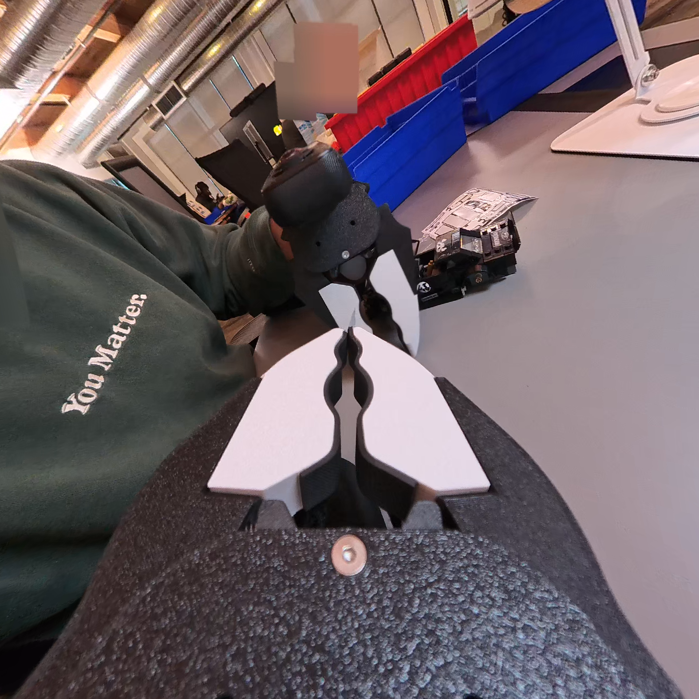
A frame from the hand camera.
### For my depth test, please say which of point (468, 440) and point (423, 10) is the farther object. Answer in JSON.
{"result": "point (423, 10)"}

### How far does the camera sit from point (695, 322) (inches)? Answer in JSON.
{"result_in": 6.4}

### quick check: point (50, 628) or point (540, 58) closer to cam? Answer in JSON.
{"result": "point (50, 628)"}

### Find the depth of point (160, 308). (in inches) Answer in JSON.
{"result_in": 12.8}

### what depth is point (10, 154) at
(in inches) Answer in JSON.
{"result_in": 171.0}

